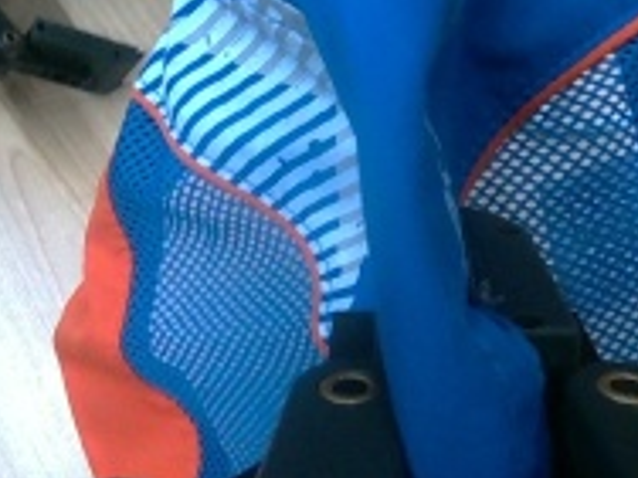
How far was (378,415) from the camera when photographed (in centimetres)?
7.0

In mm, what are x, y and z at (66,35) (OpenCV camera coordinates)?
(-86, -70, 260)

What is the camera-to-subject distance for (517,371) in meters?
0.072

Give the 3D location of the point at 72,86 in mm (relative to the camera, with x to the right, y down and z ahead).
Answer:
(-88, -55, 273)

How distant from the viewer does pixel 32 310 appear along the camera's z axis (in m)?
0.261

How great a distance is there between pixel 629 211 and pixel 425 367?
6.3cm

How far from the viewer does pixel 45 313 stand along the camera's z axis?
0.855 ft

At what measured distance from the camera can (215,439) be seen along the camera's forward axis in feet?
0.465

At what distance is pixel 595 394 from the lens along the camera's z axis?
69 millimetres

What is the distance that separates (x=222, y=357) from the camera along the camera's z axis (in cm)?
13.7

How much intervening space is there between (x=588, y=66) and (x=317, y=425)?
0.245 ft

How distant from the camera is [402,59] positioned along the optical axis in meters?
0.080

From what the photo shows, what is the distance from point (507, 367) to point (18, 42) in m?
0.225

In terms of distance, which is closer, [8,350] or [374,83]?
[374,83]

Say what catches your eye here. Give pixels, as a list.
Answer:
- blue cap [419, 123]

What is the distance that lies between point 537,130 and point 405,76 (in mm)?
46

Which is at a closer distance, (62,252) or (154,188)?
(154,188)

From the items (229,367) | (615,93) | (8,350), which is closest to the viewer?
(615,93)
